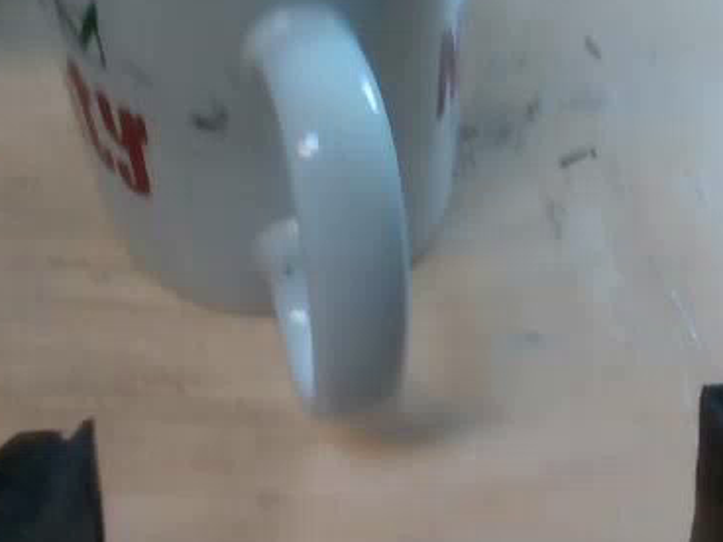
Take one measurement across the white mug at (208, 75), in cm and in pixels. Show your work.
True size ≈ 7.4 cm
Edge pixels: (65, 75), (456, 75)
Size in pixels = 456 - 65 = 391 px
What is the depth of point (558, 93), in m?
0.296
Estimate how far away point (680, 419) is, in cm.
24.2
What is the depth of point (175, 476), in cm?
23.4
